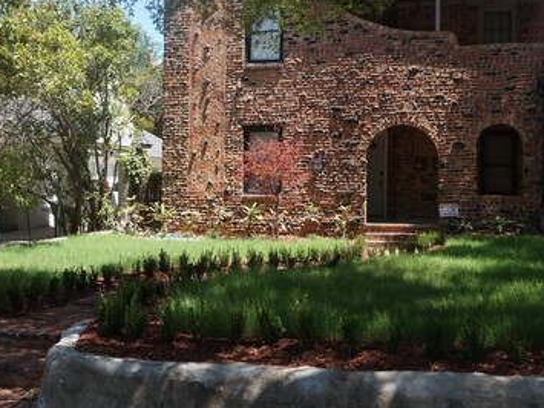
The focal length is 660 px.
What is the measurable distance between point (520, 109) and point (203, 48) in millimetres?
7560

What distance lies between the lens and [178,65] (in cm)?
1641

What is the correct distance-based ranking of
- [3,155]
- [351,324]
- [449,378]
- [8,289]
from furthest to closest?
1. [3,155]
2. [8,289]
3. [351,324]
4. [449,378]

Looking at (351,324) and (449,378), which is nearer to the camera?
(449,378)

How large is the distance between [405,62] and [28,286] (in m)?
10.7

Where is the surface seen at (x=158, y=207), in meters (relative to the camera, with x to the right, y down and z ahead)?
(-2.94, 0.10, 16.83)

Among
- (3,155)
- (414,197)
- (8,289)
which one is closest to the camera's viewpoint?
(8,289)

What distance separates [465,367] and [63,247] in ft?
29.5

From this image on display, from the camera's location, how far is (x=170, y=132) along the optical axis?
54.1 feet

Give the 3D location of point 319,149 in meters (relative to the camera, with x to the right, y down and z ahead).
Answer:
(1.13, -1.32, 16.02)

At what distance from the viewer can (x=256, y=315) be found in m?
5.59

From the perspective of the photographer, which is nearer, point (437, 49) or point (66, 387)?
point (66, 387)

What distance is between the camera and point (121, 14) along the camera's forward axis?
19.0m

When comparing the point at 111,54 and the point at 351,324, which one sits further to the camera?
the point at 111,54

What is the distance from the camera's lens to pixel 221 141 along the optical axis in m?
16.5

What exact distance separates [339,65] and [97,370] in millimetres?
12335

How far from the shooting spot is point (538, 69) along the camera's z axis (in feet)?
49.9

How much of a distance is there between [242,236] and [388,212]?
4.49m

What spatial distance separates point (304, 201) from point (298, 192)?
27cm

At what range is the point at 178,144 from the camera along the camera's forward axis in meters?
16.5

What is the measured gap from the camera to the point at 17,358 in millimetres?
5961

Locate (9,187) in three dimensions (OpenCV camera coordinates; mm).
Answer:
(-5746, -348, 13976)

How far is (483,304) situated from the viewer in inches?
243
